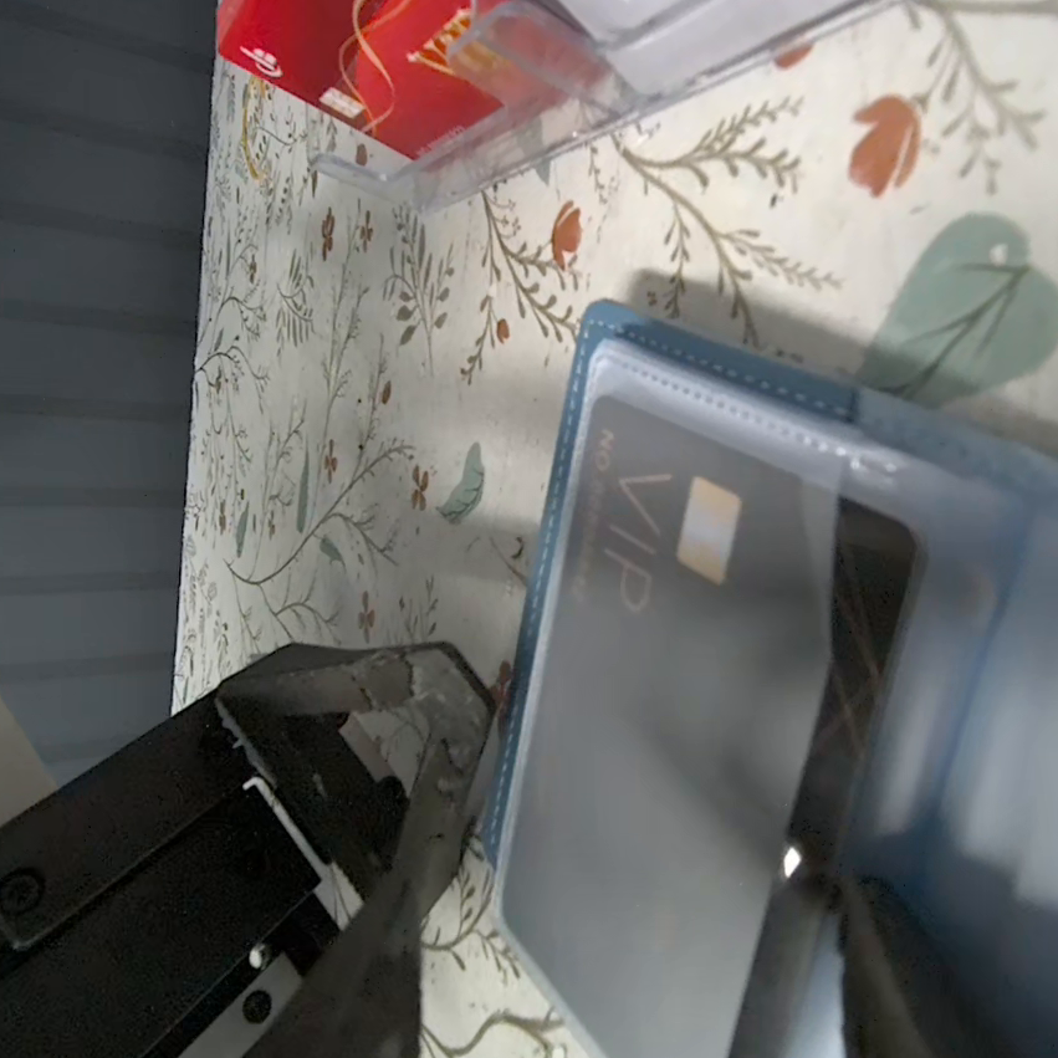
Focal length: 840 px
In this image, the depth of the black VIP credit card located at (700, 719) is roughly 4.2 inches.
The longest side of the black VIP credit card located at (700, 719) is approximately 3.3 inches.
